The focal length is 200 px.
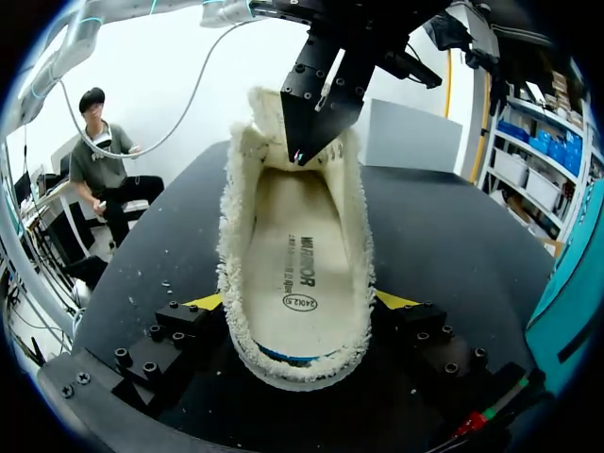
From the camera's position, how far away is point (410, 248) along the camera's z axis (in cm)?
17.3

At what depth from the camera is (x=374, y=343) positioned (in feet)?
0.314

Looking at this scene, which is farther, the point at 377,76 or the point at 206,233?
the point at 377,76

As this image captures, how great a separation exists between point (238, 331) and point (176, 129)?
1776mm

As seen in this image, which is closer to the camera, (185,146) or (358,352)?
(358,352)

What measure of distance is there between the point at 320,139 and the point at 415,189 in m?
0.266

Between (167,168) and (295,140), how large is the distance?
1864 millimetres

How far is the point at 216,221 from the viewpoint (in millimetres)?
206

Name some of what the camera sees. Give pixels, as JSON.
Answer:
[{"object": "folded-back tongue", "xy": [264, 112]}]

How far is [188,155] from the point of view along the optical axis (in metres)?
1.428

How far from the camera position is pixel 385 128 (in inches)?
13.54

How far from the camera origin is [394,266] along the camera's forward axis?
0.154 metres

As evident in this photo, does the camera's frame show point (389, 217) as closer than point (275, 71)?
Yes

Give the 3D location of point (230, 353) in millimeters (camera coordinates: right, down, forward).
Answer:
(-41, 73, 90)

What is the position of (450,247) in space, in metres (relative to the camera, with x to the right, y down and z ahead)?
(0.159, 0.026, 0.171)

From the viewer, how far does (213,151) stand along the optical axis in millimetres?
503

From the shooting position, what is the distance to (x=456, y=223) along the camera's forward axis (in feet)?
0.699

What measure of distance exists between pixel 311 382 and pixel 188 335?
0.054m
